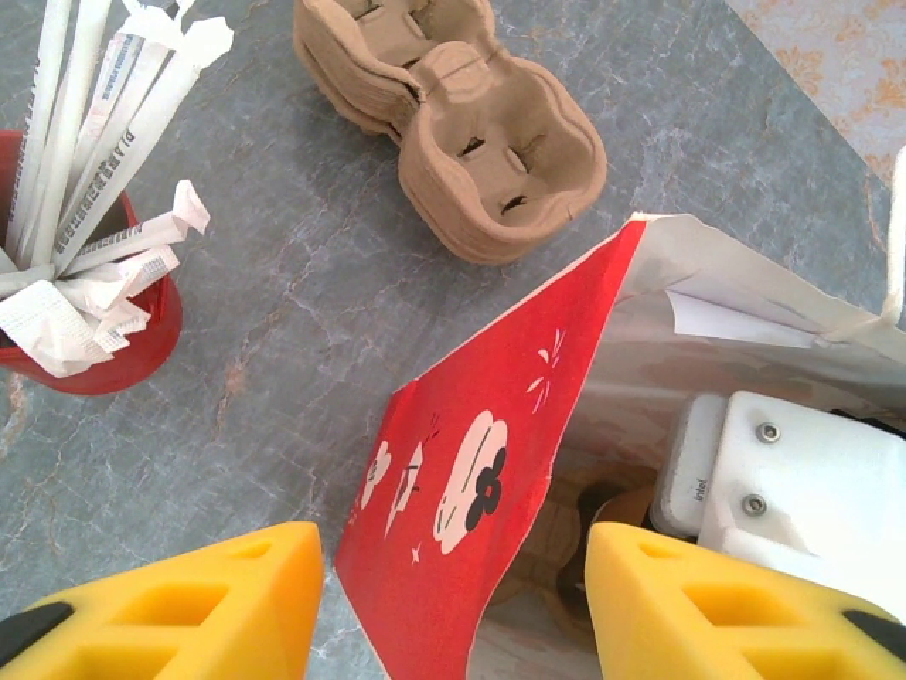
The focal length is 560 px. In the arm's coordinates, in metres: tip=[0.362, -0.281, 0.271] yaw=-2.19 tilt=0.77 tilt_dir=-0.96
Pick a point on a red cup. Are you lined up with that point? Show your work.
Red cup: pixel (133, 364)
Spot straight below the gripper: (329, 509)
Gap right in the image ≈ -0.109 m
Gap up in the image ≈ 0.077 m
Image right, in the arm's axes = (cos(yaw), sin(yaw)) = (cos(-2.19), sin(-2.19)) = (-0.580, -0.814)
Image up, in the arm's axes = (-sin(yaw), cos(yaw)) = (0.814, -0.580)
Move = gap right · image right + gap up · image up = -0.109 · (-0.580, -0.814) + 0.077 · (0.814, -0.580) = (0.126, 0.044) m
New position = tip + move = (0.362, -0.281) + (0.126, 0.044) = (0.488, -0.237) m
Length of the move = √(0.126² + 0.044²) = 0.133 m
Lined up (within 0.02 m)? 0.133 ≥ 0.02, so no
